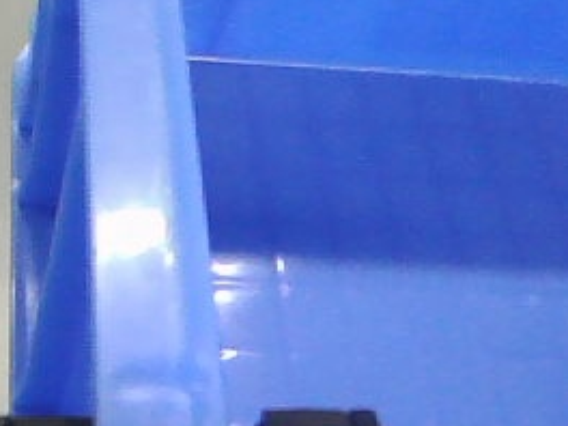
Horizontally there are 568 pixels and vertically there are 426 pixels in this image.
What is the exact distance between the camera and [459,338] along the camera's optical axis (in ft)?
1.09

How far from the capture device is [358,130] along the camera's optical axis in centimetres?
36.6

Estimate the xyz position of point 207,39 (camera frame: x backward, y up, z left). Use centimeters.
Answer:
(-39.2, 6.4, 2.8)

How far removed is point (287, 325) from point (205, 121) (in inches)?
3.34

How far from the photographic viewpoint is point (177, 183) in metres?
0.12

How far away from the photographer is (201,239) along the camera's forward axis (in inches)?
4.68

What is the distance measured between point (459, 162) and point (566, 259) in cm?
4.6

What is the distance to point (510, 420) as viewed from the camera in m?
0.33

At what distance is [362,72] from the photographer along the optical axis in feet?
1.23

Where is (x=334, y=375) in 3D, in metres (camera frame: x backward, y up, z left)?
(-0.314, -0.047, -0.014)

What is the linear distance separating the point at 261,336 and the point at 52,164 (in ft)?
0.28

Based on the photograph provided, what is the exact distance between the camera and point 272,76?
38.6cm

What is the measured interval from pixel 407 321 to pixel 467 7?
0.358ft

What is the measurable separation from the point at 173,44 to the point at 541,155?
27.3 cm

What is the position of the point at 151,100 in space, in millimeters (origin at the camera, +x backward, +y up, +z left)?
(-121, 13, 15)

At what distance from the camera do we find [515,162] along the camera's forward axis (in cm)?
38.0

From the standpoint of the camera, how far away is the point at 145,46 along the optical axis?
125 millimetres
